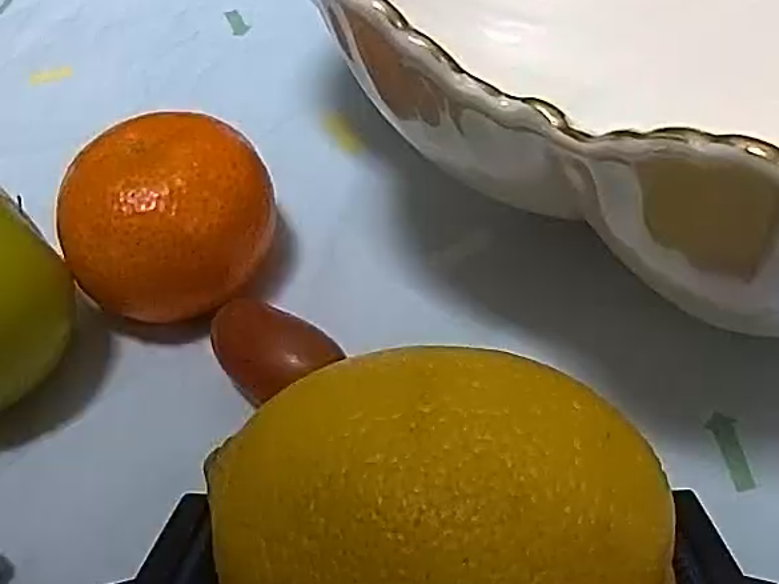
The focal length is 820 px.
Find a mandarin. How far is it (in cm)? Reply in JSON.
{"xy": [168, 199], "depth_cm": 14.8}
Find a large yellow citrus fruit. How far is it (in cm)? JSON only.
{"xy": [441, 536], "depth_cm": 8.2}
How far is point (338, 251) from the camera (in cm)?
17.6
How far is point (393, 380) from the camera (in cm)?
9.7
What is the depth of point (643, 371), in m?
0.152
